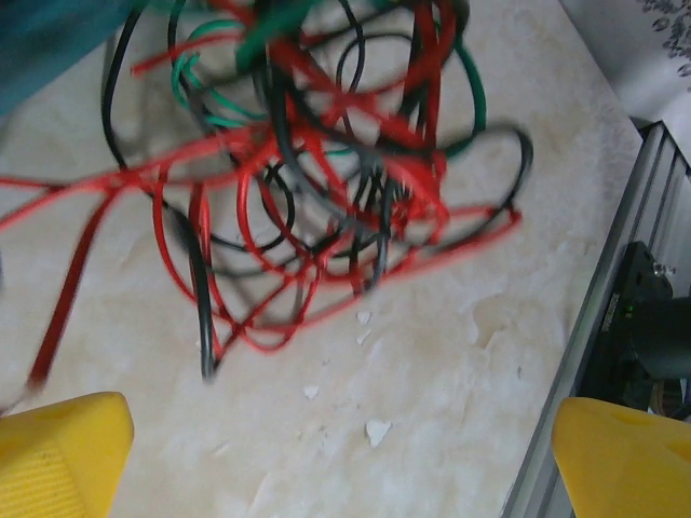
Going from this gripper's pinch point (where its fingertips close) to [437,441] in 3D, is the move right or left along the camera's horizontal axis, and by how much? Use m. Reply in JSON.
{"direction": "right", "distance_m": 0.053}

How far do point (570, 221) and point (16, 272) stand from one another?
14.56 inches

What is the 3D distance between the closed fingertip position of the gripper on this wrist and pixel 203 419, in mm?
99

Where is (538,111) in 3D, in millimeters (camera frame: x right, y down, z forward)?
(172, -130, 362)

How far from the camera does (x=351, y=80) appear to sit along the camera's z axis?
0.254m

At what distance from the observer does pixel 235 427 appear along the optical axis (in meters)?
0.177

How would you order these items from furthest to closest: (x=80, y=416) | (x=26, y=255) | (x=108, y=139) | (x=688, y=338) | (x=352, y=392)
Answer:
(x=688, y=338), (x=352, y=392), (x=108, y=139), (x=26, y=255), (x=80, y=416)

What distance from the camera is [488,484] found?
0.800 ft

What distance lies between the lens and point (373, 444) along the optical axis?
20.9cm

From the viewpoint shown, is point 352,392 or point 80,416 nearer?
point 80,416

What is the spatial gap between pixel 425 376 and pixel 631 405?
202 mm

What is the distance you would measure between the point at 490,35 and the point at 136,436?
375mm

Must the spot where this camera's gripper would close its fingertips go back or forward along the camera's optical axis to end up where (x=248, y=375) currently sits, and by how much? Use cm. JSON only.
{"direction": "forward", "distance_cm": 9.1}

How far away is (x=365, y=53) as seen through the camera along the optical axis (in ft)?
0.869

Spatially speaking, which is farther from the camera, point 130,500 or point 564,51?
point 564,51

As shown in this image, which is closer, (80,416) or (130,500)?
(80,416)

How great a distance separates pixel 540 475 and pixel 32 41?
329 millimetres

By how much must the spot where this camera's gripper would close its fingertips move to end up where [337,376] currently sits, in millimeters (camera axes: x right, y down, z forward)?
(-1, 21, 113)

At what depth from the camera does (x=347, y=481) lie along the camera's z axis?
0.649 ft

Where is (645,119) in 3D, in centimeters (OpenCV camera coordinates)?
(37.8, -17.6, 51.7)

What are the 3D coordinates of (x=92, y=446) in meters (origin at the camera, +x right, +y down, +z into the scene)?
(-0.048, 0.036, 0.081)

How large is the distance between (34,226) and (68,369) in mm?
54

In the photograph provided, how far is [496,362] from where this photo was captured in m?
0.268

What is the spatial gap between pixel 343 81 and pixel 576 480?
0.748ft

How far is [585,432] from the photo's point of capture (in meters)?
0.083

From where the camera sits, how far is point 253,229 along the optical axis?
20.0 cm

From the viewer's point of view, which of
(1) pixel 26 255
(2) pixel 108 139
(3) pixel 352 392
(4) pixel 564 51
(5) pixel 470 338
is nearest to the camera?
(1) pixel 26 255
